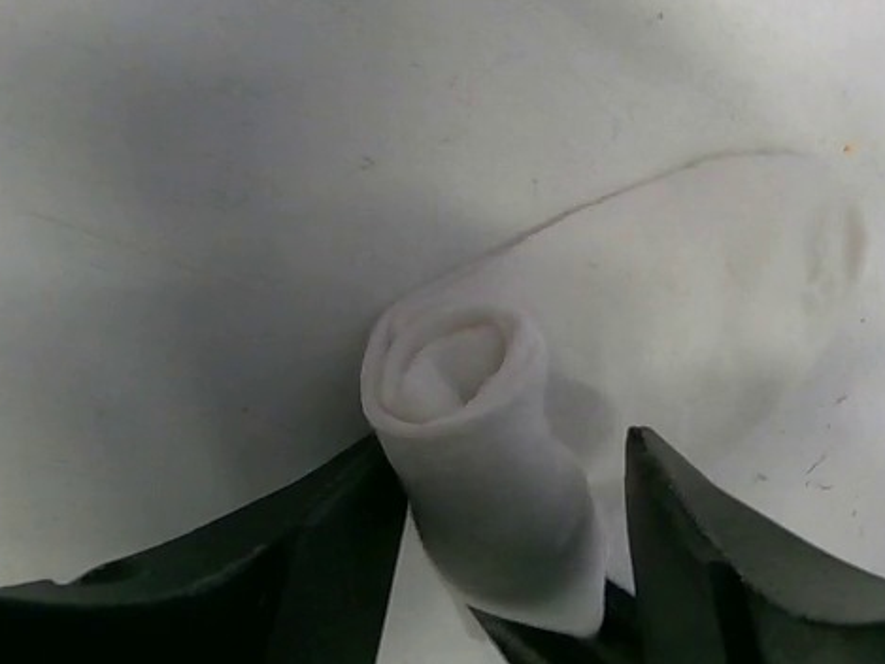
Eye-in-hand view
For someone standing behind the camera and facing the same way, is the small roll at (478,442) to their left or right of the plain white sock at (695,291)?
left
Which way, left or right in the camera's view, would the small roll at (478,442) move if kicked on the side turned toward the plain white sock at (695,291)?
left
